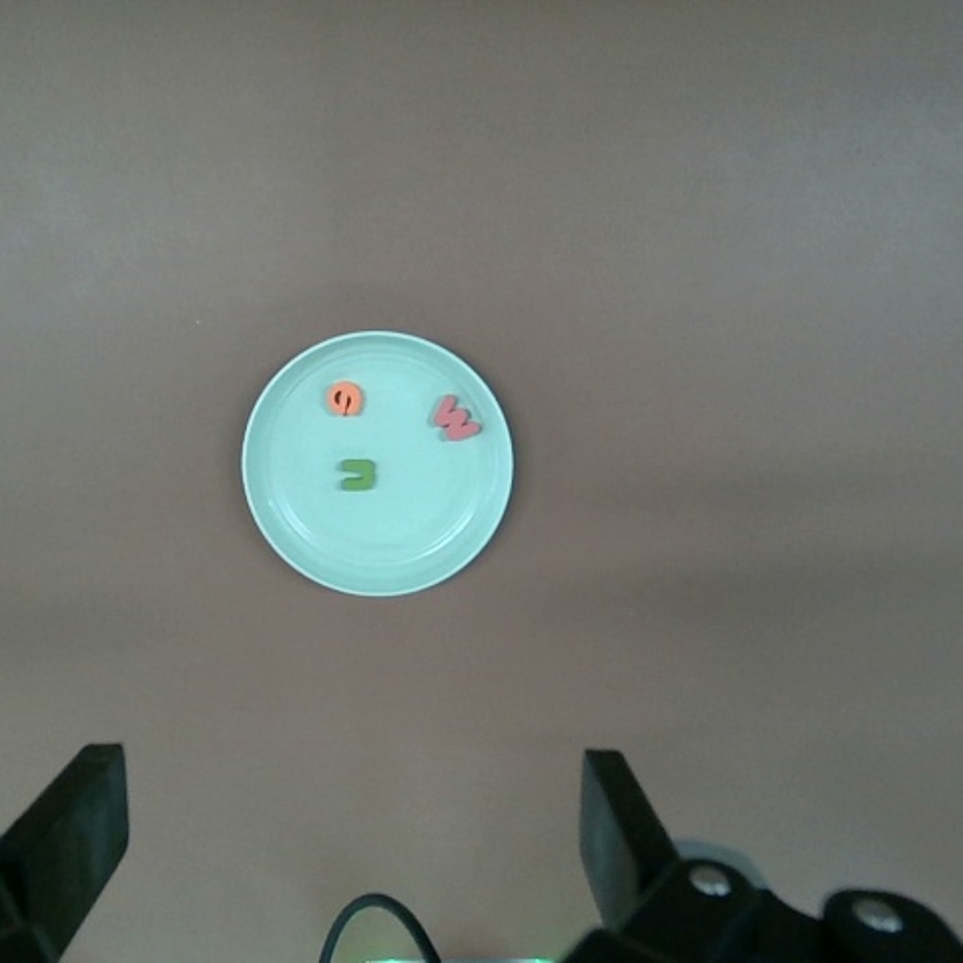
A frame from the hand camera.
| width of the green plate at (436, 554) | 0.201 meters |
